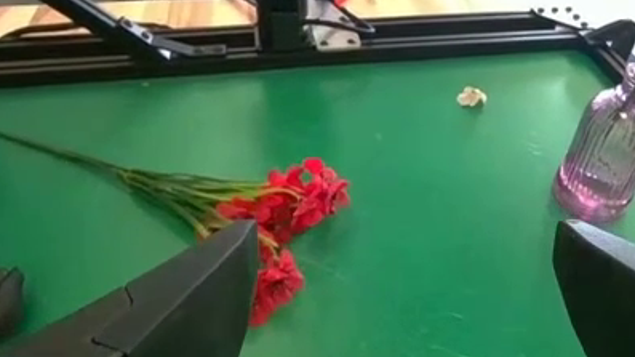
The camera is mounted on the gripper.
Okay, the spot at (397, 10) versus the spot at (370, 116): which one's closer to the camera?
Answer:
The spot at (370, 116).
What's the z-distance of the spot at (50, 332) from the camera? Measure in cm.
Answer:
Approximately 6.6 centimetres.
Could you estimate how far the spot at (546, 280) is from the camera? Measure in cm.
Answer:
Approximately 37.9 centimetres.
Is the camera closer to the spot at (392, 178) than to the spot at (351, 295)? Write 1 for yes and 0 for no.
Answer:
0
